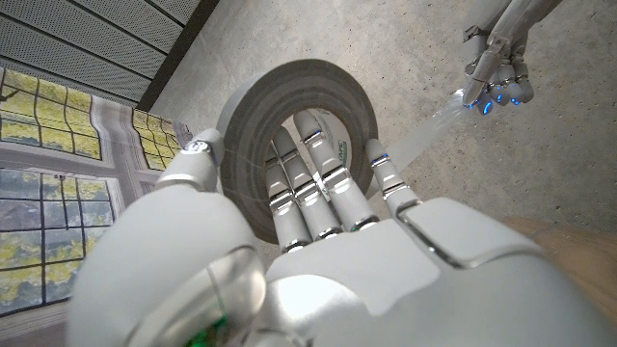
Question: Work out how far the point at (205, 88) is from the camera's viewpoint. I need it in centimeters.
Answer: 121.6 cm.

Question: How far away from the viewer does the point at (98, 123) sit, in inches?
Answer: 25.9 in.

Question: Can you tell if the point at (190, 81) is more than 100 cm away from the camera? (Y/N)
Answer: Y.

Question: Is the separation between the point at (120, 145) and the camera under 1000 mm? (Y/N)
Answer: Y.

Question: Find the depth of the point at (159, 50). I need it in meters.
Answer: 1.272 m.

